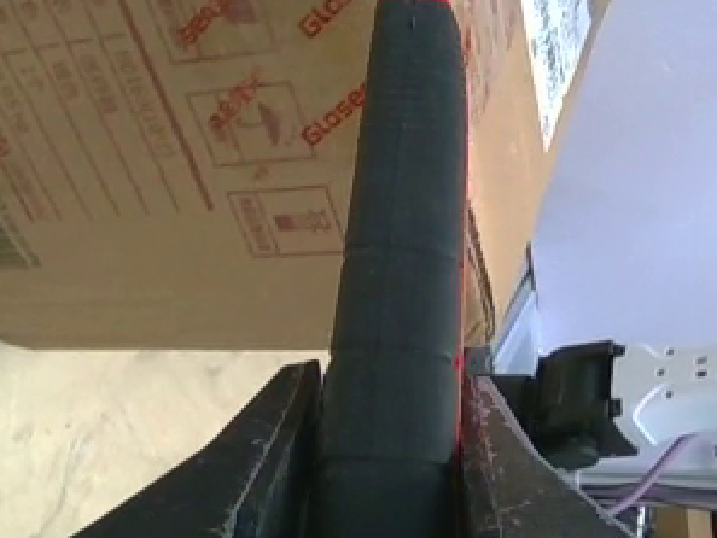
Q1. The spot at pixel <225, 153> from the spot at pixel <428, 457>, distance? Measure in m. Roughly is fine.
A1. 0.15 m

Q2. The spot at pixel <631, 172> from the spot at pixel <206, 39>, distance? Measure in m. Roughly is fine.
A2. 0.78 m

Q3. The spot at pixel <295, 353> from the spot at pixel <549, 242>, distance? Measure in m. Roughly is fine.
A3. 0.53 m

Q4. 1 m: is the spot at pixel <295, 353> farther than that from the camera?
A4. no

